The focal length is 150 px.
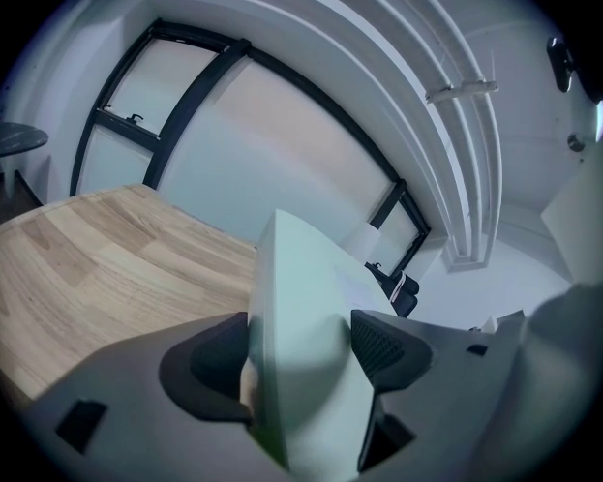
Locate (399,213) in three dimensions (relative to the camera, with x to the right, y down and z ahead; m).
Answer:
(0.979, -0.280, 1.300)

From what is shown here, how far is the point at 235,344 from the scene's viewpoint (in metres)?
0.064

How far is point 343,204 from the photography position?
1113 millimetres

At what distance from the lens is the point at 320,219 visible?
3.639ft

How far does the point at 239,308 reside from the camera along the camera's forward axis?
311 mm

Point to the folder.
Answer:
[301,324]

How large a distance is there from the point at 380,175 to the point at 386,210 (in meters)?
0.309

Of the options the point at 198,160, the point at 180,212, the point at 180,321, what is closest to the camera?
the point at 180,321

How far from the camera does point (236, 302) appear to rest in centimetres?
32.1

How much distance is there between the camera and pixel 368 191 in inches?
44.43

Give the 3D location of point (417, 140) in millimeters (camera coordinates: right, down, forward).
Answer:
(813, -708, 750)

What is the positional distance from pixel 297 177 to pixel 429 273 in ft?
5.825

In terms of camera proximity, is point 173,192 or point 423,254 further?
point 423,254

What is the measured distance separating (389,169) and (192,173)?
4.842 feet

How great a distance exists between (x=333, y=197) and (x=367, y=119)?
0.602 metres

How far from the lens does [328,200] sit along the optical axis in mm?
1068

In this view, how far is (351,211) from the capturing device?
1.157m

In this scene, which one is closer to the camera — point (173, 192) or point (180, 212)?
point (180, 212)
